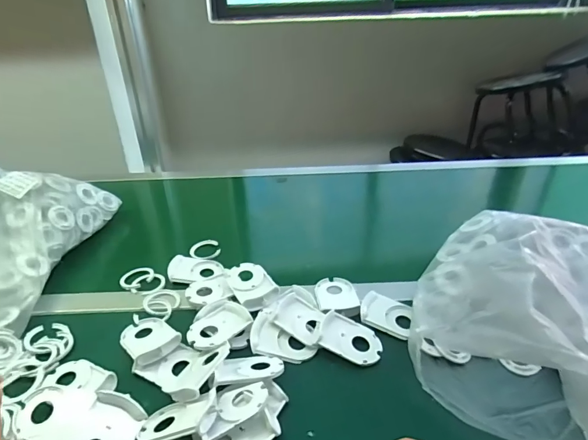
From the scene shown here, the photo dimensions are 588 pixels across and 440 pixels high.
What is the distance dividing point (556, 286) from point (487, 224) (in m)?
0.14

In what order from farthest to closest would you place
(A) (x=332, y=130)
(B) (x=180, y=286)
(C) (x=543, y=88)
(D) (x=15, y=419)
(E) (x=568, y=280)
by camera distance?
(A) (x=332, y=130)
(C) (x=543, y=88)
(B) (x=180, y=286)
(E) (x=568, y=280)
(D) (x=15, y=419)

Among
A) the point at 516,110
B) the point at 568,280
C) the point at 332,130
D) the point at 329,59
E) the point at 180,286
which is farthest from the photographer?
the point at 332,130

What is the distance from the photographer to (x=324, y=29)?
2062 millimetres

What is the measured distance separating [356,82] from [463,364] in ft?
6.45

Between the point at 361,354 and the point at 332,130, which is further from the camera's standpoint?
the point at 332,130

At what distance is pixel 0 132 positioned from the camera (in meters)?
1.55

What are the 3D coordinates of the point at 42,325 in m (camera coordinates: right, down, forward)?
(-0.348, 0.146, 0.535)

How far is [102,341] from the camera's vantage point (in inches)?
20.24

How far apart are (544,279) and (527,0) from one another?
1.89 meters

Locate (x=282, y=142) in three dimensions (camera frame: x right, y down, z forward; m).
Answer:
(-0.072, -0.478, 2.413)

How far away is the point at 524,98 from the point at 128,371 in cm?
202.6

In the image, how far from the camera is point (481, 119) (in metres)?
1.80

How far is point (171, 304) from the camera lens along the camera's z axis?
1.869ft

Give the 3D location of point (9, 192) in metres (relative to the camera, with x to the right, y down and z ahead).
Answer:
(-0.460, -0.044, 0.622)

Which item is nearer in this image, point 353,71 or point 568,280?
point 568,280

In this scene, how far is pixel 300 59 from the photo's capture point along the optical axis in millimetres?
2173

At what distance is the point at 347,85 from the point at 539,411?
2.04 m

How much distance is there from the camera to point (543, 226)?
1.732 ft

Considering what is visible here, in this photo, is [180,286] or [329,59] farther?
[329,59]

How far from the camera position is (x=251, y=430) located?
0.39 m

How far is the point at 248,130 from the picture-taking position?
2.33 metres

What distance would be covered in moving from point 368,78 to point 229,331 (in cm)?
195.7
